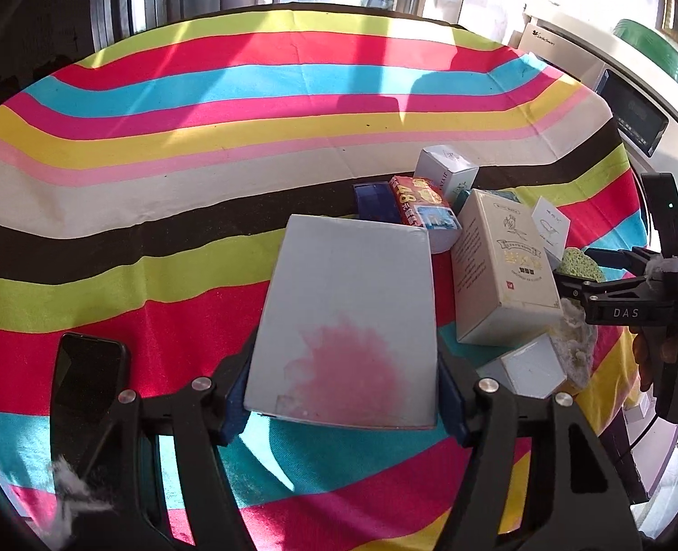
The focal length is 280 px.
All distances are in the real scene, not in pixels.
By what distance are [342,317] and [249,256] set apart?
4.25 inches

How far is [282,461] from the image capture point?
11.4 cm

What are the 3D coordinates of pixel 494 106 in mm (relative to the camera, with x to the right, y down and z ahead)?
(274, -295, 366)

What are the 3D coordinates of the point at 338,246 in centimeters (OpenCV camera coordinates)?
(0.0, -1.2, 11.3)

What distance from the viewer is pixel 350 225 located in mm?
118

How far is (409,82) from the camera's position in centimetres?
34.8

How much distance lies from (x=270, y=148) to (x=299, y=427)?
0.245 metres

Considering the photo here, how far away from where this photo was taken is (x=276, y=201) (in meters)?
0.213

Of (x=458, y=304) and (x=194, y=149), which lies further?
(x=194, y=149)

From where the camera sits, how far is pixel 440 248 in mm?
190

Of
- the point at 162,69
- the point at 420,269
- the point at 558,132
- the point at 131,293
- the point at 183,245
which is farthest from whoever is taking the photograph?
the point at 558,132

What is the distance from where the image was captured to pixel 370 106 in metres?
0.318

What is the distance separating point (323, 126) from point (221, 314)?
9.31 inches

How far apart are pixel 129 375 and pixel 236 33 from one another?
411 mm

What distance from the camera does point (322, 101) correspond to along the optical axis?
30.2 centimetres

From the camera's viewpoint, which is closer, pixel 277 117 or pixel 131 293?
pixel 131 293

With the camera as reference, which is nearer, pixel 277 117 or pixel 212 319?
pixel 212 319

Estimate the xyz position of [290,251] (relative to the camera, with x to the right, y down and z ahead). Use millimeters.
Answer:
(-20, -10, 112)

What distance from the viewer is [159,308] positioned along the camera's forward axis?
15.1 centimetres

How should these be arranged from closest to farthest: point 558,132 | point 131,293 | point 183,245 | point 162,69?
point 131,293, point 183,245, point 162,69, point 558,132

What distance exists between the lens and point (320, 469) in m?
0.114

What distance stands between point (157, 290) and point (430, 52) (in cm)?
52.7

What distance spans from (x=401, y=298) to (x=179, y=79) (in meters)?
0.361
